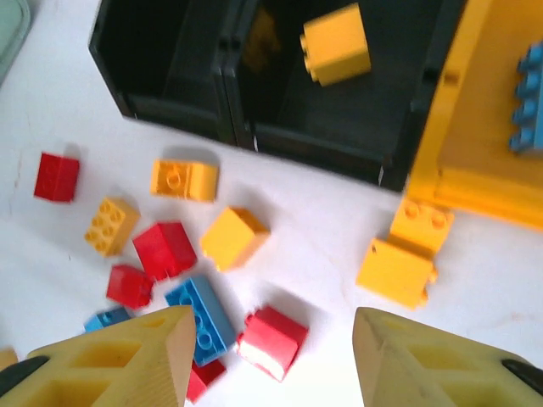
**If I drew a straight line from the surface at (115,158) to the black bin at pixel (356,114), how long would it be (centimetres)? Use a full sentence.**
distance from the surface at (115,158) to the black bin at pixel (356,114) is roughly 23.8 centimetres

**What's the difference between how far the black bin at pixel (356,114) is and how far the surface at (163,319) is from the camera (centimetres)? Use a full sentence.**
Taking the surface at (163,319) as the reference, the black bin at pixel (356,114) is farther away by 16.7 centimetres.

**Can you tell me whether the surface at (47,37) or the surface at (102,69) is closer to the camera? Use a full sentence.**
Of the surface at (47,37) and the surface at (102,69), nearest the camera position is the surface at (102,69).

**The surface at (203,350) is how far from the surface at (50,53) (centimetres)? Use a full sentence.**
Taking depth into account, the surface at (50,53) and the surface at (203,350) are 37.1 centimetres apart.

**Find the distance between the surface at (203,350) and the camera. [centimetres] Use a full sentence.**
Measured from the camera, the surface at (203,350) is 26.5 centimetres away.

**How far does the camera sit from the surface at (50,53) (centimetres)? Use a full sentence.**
Looking through the camera, the surface at (50,53) is about 38.0 centimetres away.

